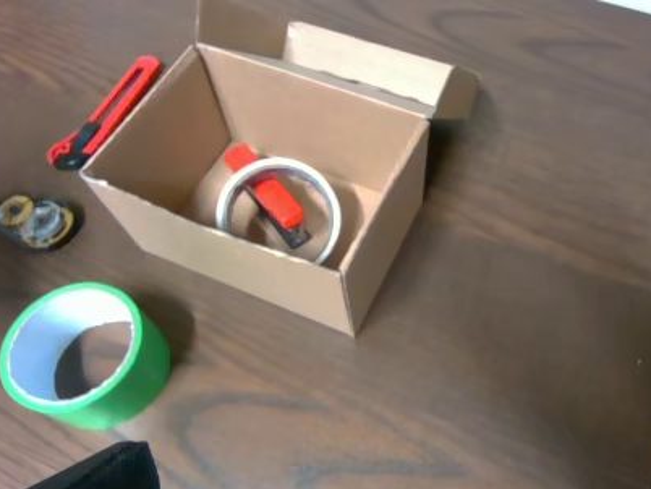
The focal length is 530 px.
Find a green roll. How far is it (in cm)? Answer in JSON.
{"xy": [85, 306], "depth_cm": 37.1}
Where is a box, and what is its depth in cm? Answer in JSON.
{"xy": [282, 86], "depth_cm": 39.3}
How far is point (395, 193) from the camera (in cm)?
34.9
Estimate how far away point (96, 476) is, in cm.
7.9
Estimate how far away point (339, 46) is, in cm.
40.0
